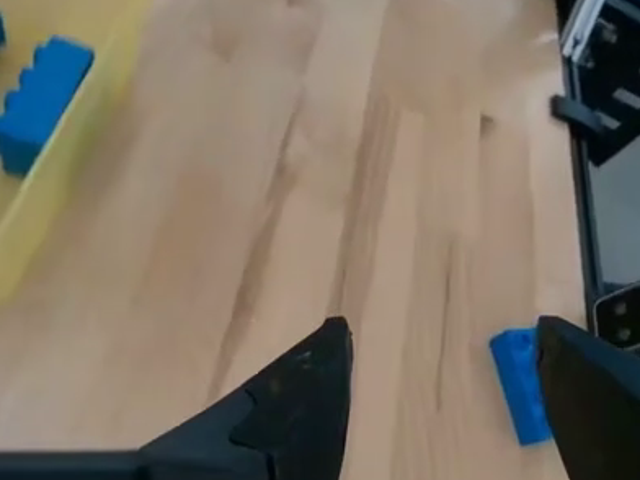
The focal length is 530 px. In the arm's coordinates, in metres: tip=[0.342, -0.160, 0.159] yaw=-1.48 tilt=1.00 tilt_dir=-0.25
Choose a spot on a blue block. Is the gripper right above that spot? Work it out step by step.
Blue block: at (523, 384)
Going straight down, the gripper lands at: (247, 474)
Error right in the picture: about 0.142 m
Error up in the picture: about 0.054 m
Picture right, in the arm's axes = (cos(yaw), sin(yaw)) = (cos(-1.48), sin(-1.48)) = (0.091, -0.996)
Picture up, in the arm's axes = (-sin(yaw), cos(yaw)) = (0.996, 0.091)
Move = error right * picture right + error up * picture up = 0.142 * (0.091, -0.996) + 0.054 * (0.996, 0.091) = (0.067, -0.137) m
Goal = tip + move = (0.342, -0.160) + (0.067, -0.137) = (0.409, -0.297) m
Length of the move = sqrt(0.067^2 + (-0.137)^2) = 0.153 m
Lined up (within 0.02 m)? 0.153 >= 0.02, so no
